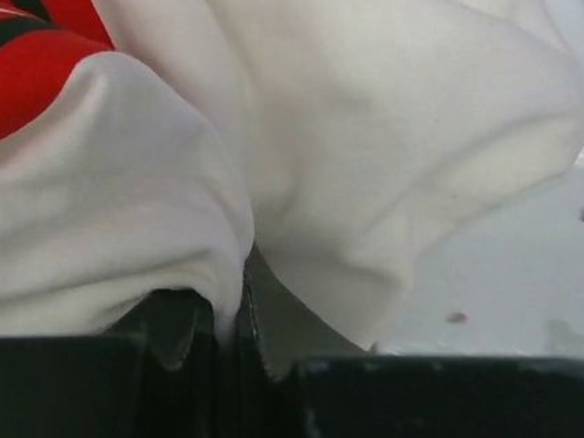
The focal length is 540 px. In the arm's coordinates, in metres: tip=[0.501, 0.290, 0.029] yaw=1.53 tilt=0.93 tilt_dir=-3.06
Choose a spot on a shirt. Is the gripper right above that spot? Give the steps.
Shirt: at (384, 82)
Going straight down, the gripper lands at: (226, 249)
Gap right in the image ≈ 0.042 m
Gap up in the image ≈ 0.043 m
Image right, in the arm's axes = (cos(yaw), sin(yaw)) = (cos(1.53), sin(1.53)) = (0.041, 0.999)
Image up, in the arm's axes = (-sin(yaw), cos(yaw)) = (-0.999, 0.041)
Move = gap right × image right + gap up × image up = 0.042 × (0.041, 0.999) + 0.043 × (-0.999, 0.041) = (-0.041, 0.044) m
New position = tip + move = (0.501, 0.290) + (-0.041, 0.044) = (0.460, 0.334) m
Distance to move = √((-0.041)² + 0.044²) = 0.060 m
Lined up (within 0.02 m)? 0.060 ≥ 0.02, so no
